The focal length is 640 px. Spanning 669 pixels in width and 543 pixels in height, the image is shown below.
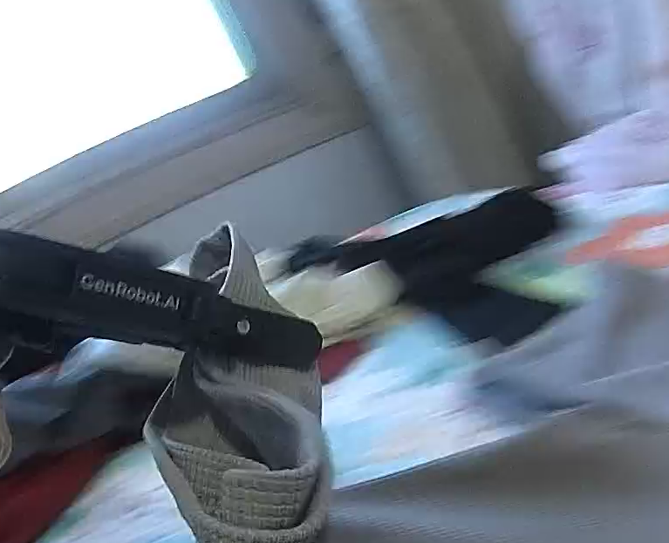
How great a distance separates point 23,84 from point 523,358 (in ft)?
4.124

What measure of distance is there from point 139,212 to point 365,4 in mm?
635

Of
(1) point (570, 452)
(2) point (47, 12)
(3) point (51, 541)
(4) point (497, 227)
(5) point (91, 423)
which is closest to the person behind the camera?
(1) point (570, 452)

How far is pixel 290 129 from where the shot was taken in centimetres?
144.8

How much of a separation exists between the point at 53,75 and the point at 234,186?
491 millimetres

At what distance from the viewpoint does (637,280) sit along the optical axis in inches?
17.10

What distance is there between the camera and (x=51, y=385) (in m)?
0.581

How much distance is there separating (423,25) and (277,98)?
1.231ft

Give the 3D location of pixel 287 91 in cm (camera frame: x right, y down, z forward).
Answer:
(-9.7, -42.2, 147.1)

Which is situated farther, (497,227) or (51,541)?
(497,227)

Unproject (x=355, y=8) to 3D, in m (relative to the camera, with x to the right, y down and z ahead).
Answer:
(0.059, -0.553, 1.280)

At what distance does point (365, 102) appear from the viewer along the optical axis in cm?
148.8

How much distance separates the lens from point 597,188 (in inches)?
31.67

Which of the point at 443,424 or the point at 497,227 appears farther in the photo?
the point at 497,227

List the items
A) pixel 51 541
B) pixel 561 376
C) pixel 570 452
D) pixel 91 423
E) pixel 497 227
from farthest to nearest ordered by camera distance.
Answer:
pixel 497 227, pixel 91 423, pixel 51 541, pixel 561 376, pixel 570 452

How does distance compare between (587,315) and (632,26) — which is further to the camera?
(632,26)

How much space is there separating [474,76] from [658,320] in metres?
1.110

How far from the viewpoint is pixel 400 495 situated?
340mm

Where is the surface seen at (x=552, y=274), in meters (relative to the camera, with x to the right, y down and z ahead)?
(0.208, -0.004, 0.599)

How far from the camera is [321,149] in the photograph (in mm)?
1473

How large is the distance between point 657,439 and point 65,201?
117.3cm

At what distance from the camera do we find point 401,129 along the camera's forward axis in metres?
1.347

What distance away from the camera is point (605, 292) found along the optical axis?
446 millimetres
